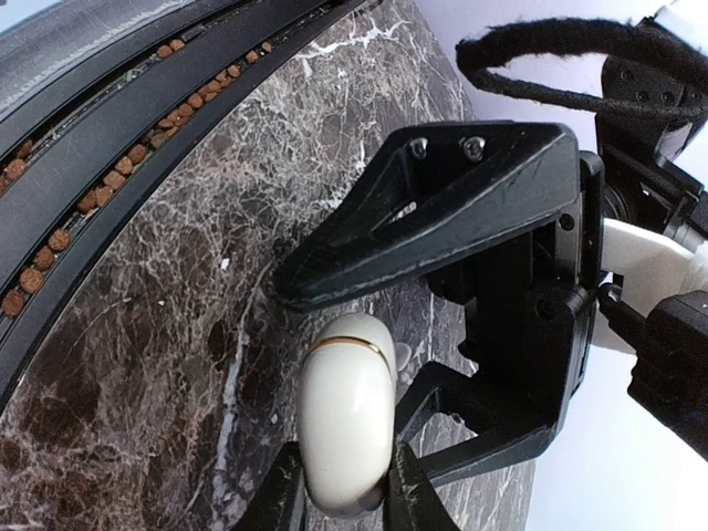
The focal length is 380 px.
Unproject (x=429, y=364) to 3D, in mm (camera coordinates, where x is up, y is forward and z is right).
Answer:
(-46, 172, 41)

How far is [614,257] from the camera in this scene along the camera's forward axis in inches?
4.50

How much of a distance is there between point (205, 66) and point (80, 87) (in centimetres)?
6.5

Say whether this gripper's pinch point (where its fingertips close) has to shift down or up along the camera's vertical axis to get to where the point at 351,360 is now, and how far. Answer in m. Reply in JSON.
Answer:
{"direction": "up", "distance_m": 0.032}

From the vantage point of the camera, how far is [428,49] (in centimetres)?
44.0

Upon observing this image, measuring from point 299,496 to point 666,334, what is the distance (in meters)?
0.119

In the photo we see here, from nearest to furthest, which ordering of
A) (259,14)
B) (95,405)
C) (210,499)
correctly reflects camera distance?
(95,405) < (210,499) < (259,14)

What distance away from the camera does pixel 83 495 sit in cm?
8.7

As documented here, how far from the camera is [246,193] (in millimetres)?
167

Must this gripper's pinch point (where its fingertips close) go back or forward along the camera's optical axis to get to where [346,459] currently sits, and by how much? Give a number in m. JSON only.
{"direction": "back", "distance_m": 0.019}

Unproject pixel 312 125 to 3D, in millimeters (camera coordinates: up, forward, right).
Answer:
(83, 214, -18)

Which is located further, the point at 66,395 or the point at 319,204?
the point at 319,204

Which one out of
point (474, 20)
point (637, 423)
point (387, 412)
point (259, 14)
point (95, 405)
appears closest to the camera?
point (387, 412)

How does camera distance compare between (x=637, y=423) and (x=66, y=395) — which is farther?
(x=637, y=423)

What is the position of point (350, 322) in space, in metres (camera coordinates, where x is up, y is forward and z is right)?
(-0.013, 0.091, 0.002)

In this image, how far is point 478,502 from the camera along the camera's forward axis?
0.327m

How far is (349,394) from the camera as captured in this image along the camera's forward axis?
0.075 metres

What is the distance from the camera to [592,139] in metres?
0.567

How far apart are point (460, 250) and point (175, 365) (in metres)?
0.106

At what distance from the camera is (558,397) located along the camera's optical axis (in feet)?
0.397

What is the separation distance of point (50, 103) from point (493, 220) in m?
0.146

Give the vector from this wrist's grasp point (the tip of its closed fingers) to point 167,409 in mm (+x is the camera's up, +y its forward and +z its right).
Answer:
(0, 26, -64)

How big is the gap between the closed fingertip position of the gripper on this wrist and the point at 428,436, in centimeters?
19.5

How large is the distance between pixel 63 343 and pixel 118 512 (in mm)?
60

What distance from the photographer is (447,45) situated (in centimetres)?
51.0

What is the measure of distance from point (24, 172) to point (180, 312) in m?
0.077

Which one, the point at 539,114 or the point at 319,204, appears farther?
the point at 539,114
